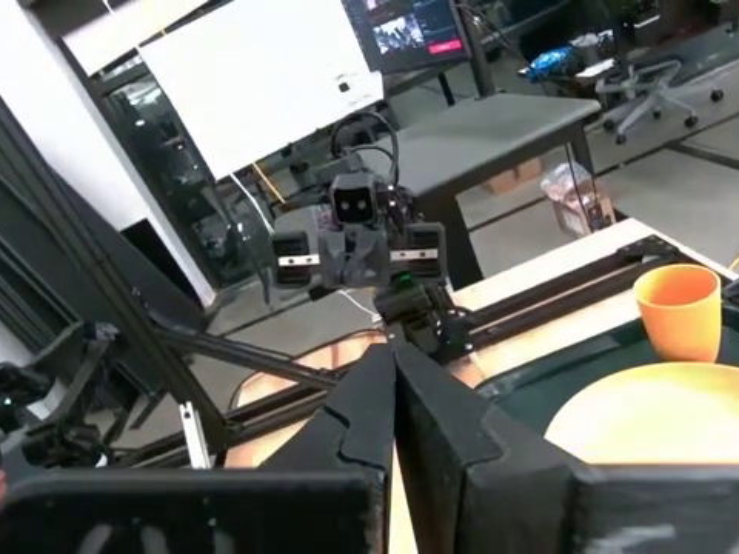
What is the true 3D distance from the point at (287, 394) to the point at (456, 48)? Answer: 0.75 meters
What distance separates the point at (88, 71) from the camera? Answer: 3.15 meters
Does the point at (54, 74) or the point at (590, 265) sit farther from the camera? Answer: the point at (54, 74)
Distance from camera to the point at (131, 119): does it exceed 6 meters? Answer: no
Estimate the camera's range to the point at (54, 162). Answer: 3.05 meters
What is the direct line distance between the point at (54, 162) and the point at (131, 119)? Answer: 0.58 meters
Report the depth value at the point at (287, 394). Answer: 0.82 meters
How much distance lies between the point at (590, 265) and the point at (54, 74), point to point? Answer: 3.44 meters
